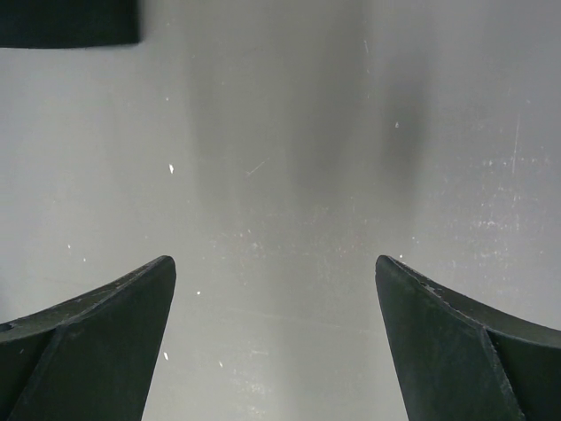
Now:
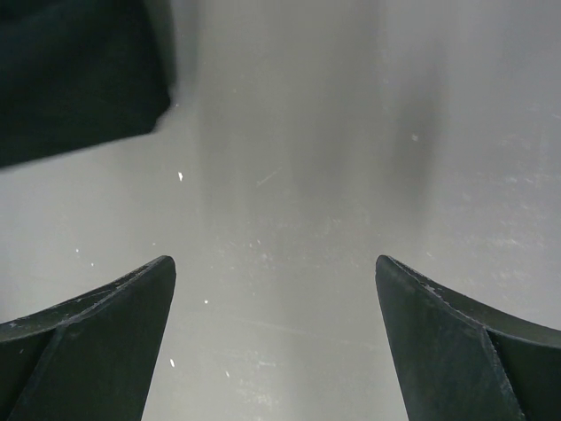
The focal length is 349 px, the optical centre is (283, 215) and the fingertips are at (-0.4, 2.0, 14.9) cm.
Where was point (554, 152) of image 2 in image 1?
[528, 135]
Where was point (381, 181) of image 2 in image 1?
[368, 169]
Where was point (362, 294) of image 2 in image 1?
[351, 280]
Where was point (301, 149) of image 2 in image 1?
[290, 139]
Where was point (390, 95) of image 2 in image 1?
[377, 86]
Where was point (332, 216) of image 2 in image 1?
[321, 205]
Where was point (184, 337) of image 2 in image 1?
[178, 329]
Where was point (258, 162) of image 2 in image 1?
[247, 152]
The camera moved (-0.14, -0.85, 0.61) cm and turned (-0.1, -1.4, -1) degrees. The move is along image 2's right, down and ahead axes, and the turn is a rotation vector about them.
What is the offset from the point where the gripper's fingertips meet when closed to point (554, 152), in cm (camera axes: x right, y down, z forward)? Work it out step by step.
Match in image 1: (528, 135)
Lens distortion: small
Without the rotation = (528, 135) rotated by (0.1, 1.4, 1) degrees = (542, 137)
Shift in y = 137 - 152 = -15 px
Pixels from centre = 137 - 215 = -78 px
Depth = (focal length · move down - pixels from centre · move ahead) / shift = (349 · (-0.85) - (-78) · 0.61) / (-15) = (-296.65 - (-47.58)) / (-15) = -249.07 / (-15) = 16.6 cm
Right of the camera ≈ 13.1 cm
Down from the camera ≈ -3.1 cm
Offset = (right, down, depth) - fingertips = (13.1, -3.1, 16.6) - (-0.4, 2.0, 14.9) = (13.5, -5.1, 1.7) cm
Is that point where the fingertips would close? no
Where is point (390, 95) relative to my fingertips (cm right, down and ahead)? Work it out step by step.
Match in image 1: (377, 86)
Lens distortion: small
Without the rotation = (377, 86) rotated by (0.1, 1.4, 1) degrees = (389, 86)
Shift in y = 86 - 95 = -9 px, too small to triangulate
Depth ≈ 19.2 cm
Right of the camera = (x - centre x) · depth / focal length = (390 - 283) · 19.2 / 349 = 5.9 cm
Down from the camera = (y - centre y) · depth / focal length = (95 - 215) · 19.2 / 349 = -6.6 cm
Offset = (right, down, depth) - fingertips = (5.9, -6.6, 19.2) - (-0.4, 2.0, 14.9) = (6.3, -8.6, 4.3) cm
Is that point where the fingertips would close? no
